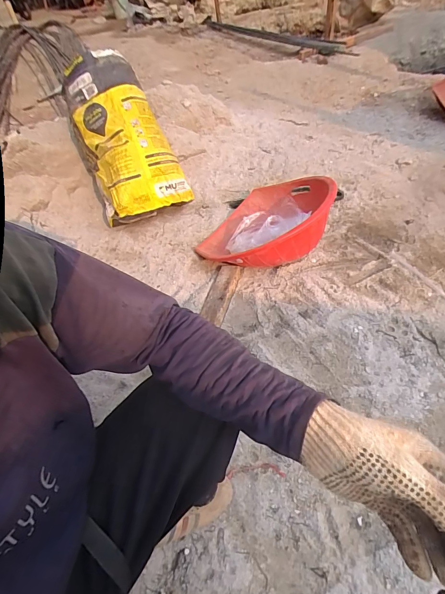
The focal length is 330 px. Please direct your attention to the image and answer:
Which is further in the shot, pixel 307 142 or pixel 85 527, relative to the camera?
pixel 307 142

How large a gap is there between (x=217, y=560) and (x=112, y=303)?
0.53m

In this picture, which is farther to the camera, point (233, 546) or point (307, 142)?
point (307, 142)

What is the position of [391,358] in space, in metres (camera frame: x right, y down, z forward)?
(0.411, 0.150, 0.794)

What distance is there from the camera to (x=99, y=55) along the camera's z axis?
4.435ft

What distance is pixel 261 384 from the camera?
0.32 m

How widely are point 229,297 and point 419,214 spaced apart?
2.336 ft

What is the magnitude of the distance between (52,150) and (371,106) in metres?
1.73

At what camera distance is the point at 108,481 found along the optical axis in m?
0.41

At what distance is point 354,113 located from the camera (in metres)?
1.84

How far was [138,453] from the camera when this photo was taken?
1.372 feet

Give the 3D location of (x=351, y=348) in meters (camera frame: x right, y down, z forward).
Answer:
(0.324, 0.128, 0.817)

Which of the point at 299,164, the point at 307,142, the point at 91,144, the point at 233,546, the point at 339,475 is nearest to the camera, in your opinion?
the point at 339,475

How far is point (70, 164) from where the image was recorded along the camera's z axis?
152.6cm

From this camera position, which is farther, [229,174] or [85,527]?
[229,174]

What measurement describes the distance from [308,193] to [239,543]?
1.01 metres

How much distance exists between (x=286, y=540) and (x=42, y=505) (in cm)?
47.9

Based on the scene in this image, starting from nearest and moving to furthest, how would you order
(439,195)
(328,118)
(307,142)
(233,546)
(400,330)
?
(233,546) < (400,330) < (439,195) < (307,142) < (328,118)

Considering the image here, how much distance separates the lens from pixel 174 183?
129.9 cm

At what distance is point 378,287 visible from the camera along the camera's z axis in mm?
927

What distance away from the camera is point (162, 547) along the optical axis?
0.60m

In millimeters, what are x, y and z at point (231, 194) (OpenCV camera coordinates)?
(41, -450, 1433)

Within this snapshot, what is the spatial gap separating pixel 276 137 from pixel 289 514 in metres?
1.66
